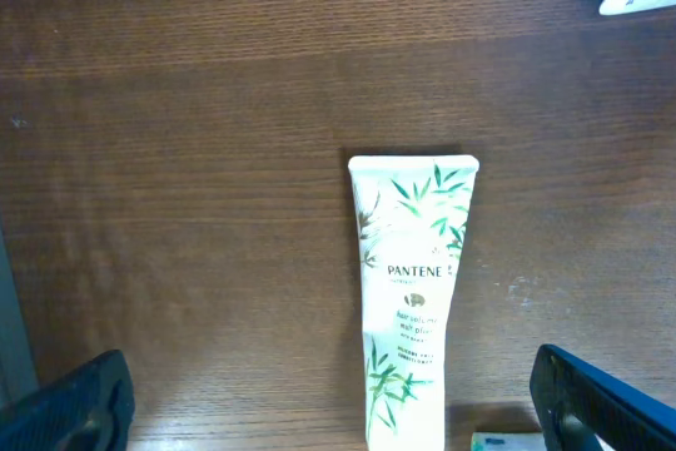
- the Pantene tube at (412,189) L/R of the jaws: Right.
- fingers to the Pantene tube at (412,189) forward along the gripper's axis: 0.154 meters.
